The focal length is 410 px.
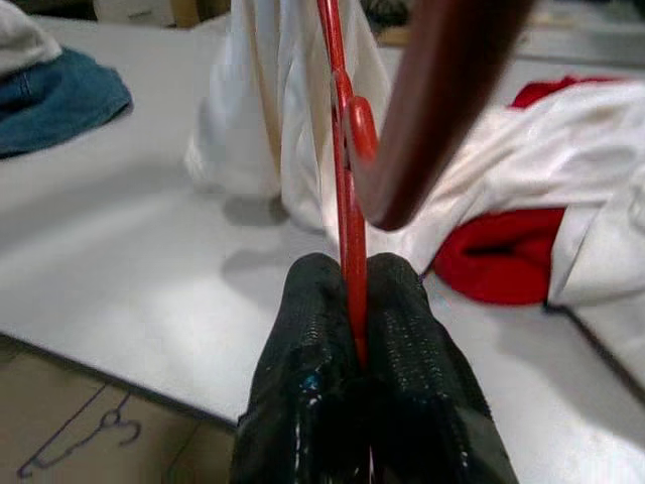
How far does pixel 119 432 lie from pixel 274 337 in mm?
1016

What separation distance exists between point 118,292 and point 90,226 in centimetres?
8.1

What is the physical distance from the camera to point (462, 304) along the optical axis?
239mm

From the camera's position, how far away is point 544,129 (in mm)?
259

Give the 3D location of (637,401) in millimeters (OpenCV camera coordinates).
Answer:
(150, 78, 193)

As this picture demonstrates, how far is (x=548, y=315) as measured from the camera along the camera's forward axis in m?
0.232

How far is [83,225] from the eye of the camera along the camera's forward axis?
12.00 inches

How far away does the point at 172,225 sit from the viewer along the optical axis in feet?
1.001

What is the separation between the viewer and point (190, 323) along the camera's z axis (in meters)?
0.235

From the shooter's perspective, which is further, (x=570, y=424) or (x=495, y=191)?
(x=495, y=191)

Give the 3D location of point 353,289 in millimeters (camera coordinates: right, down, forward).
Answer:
(6, 10, 73)

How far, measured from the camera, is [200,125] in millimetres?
285

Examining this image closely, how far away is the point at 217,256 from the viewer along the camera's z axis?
0.913ft

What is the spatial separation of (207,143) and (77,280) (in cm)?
12.3

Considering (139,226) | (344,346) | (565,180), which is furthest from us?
(139,226)

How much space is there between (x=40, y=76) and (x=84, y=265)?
0.339 meters

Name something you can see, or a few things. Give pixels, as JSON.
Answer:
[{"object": "thin red wire hanger", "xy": [347, 221]}]

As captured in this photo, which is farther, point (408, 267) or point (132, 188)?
point (132, 188)
